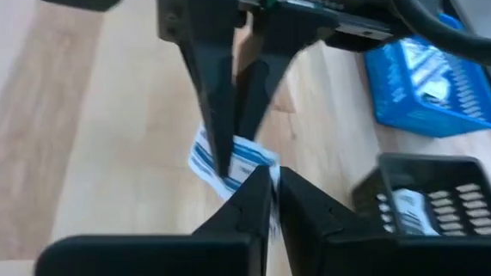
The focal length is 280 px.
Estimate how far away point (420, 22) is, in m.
0.086
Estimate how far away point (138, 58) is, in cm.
22.4
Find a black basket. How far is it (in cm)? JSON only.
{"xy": [437, 187], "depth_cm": 25.1}
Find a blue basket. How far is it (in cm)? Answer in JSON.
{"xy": [406, 64], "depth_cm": 25.4}
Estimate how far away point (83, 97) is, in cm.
19.5
